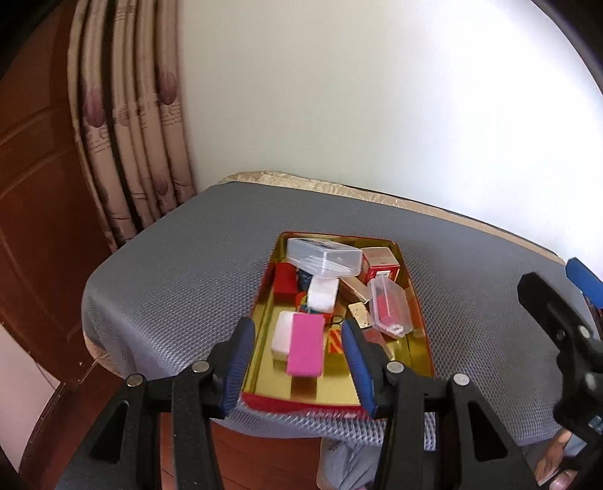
the surface at 151,205 further from lens than the surface at 491,308
Yes or no?
Yes
Let me know the depth of the surface at 304,314. Reply in plain English.
Depth: 8.9 inches.
Estimate depth: the surface at 482,269. Reply in plain English.
Approximately 13.0 inches.
what depth is the surface at 312,379 at
Reply in plain English.
Roughly 8.8 inches.
Looking at this photo, what's the depth of the surface at 368,155? Reply in plain English.
22.7 inches.
